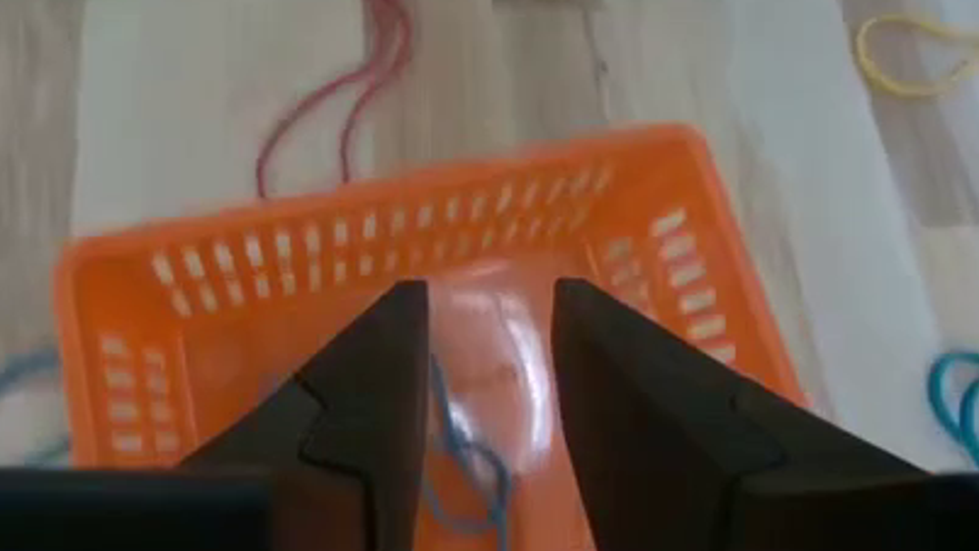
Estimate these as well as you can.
Distance of the orange-red bin at pixel [208, 296] from the lens?
(A) 402 mm (B) 203 mm
(B) 203 mm
I'm aiming for the orange-red bin at pixel [208, 296]: left or right from here?
(A) right (B) left
(B) left
